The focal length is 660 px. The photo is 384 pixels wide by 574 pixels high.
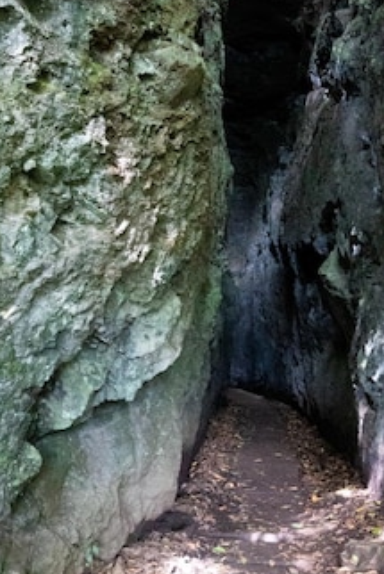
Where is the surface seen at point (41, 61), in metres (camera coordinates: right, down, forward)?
(-0.96, -1.46, 4.51)

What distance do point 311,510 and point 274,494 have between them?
0.81m

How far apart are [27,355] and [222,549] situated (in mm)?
2617

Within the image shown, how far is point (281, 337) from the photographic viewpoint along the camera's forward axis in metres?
15.2

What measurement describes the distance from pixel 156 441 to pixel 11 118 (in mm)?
3044

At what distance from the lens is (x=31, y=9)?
459 cm

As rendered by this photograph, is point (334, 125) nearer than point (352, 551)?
No

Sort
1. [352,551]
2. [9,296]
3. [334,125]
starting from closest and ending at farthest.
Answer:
[9,296]
[352,551]
[334,125]

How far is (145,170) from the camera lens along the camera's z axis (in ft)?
17.1

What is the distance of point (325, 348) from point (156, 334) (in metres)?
6.01

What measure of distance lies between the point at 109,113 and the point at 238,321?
1425 centimetres

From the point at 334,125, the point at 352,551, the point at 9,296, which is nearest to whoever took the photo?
the point at 9,296

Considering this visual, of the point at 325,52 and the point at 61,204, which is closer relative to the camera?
the point at 61,204

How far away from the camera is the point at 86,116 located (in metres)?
4.71

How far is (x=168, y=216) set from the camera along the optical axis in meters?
5.56

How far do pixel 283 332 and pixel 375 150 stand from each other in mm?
7862

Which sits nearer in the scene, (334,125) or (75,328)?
(75,328)

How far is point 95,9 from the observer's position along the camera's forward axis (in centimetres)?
484

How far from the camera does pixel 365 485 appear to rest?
7371mm

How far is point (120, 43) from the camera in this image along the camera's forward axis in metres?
5.01

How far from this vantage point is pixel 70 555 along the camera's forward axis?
4908 mm

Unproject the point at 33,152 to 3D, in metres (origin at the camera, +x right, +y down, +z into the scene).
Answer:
(-1.02, -0.86, 4.46)

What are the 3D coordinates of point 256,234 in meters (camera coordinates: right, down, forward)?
(1.80, -1.43, 18.34)
